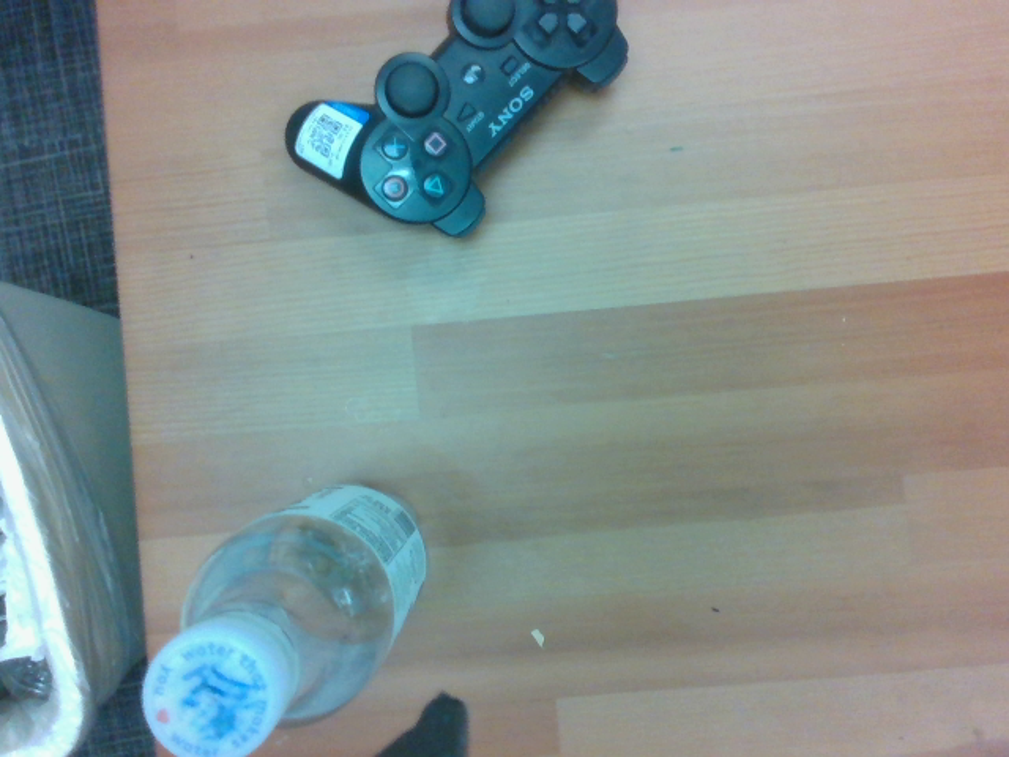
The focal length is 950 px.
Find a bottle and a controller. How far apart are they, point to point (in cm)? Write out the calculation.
Bottle: at (295, 607), depth ≈ 27.0 cm
Controller: at (404, 153), depth ≈ 39.3 cm
Offset across the image ≈ 15.7 cm
Depth offset = 39.3 − 27.0 = 12.3 cm
Distance = √(offset across the image² + depth offset²) = √(15.7² + 12.3²) = 19.9 cm
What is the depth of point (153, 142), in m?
0.437
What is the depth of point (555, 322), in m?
0.432
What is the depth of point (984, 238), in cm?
42.9
